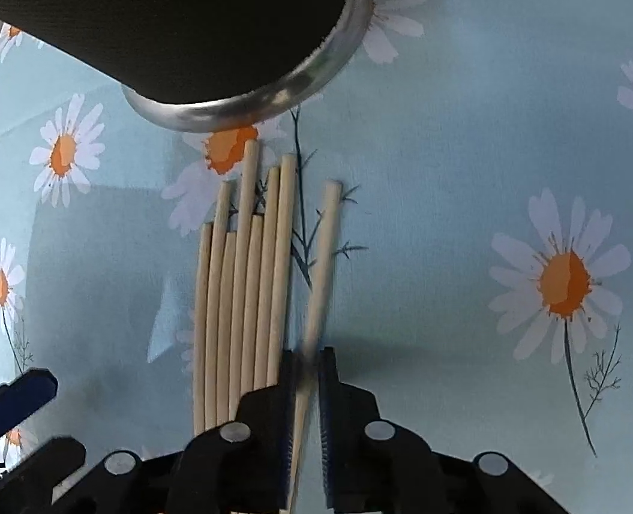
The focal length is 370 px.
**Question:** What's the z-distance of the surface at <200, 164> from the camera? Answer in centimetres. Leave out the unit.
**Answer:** 13.7

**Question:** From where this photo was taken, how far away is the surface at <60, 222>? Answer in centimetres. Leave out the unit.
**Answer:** 15.3

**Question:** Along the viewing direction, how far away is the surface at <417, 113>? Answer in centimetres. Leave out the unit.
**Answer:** 12.0

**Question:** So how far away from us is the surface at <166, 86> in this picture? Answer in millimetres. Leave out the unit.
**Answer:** 111

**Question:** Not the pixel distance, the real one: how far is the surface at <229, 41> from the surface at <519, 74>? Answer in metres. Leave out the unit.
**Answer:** 0.103

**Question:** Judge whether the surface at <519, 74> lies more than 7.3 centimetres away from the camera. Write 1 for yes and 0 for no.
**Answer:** 1

